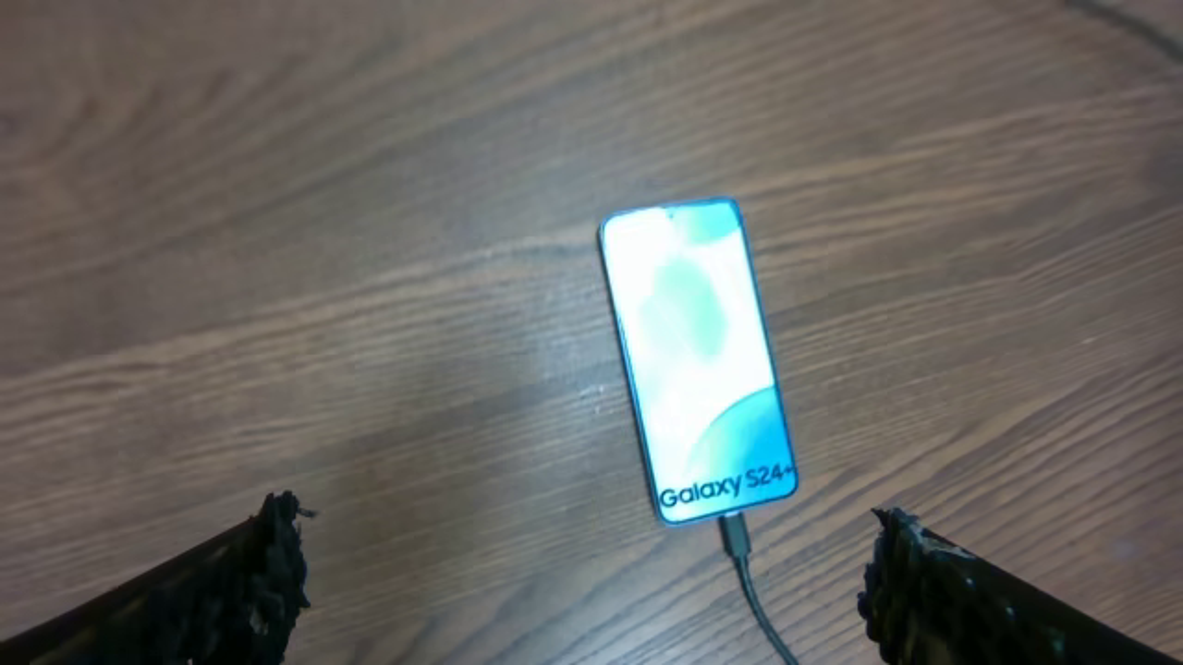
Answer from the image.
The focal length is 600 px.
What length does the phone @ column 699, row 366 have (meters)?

About 0.157 meters.

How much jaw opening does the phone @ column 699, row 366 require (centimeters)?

About 7.5 centimeters.

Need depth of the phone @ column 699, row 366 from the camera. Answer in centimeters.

About 30.5 centimeters.

